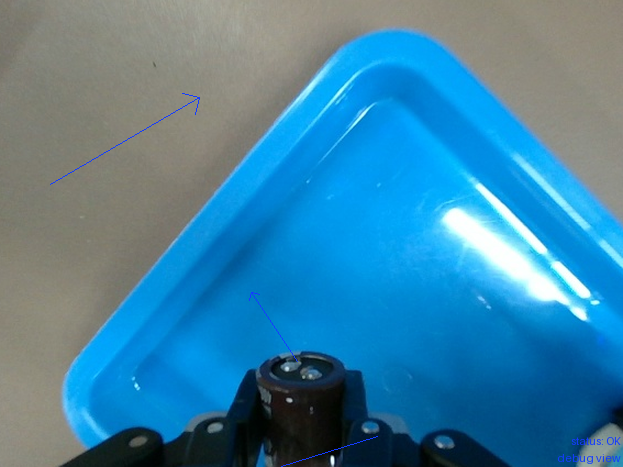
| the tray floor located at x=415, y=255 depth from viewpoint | 21.8 cm. |
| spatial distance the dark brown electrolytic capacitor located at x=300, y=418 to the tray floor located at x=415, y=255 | 11.5 cm. |
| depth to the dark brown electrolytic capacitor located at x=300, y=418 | 12.8 cm. |
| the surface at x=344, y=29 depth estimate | 20.7 cm. |
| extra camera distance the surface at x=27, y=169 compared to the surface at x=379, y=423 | 11.6 cm. |
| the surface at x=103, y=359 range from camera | 20.6 cm. |
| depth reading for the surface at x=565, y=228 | 19.2 cm. |
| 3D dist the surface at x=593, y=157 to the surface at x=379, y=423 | 17.6 cm. |
